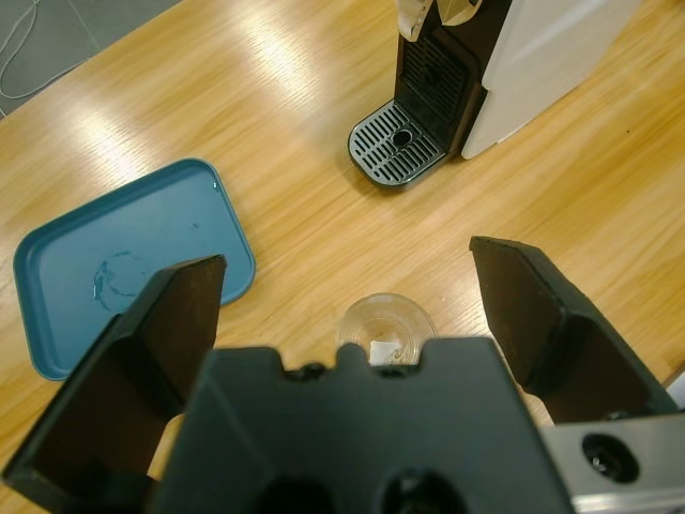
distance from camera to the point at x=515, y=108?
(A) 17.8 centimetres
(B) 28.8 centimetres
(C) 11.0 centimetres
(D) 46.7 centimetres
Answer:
B
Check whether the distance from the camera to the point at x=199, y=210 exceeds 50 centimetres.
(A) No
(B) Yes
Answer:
A
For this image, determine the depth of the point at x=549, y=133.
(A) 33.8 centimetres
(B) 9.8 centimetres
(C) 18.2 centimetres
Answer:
A
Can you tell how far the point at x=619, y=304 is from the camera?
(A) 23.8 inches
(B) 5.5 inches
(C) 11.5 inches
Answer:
C
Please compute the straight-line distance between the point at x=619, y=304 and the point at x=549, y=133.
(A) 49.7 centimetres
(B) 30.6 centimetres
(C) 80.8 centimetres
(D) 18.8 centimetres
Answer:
D
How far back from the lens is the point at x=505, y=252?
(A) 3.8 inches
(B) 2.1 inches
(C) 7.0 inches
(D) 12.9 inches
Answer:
A
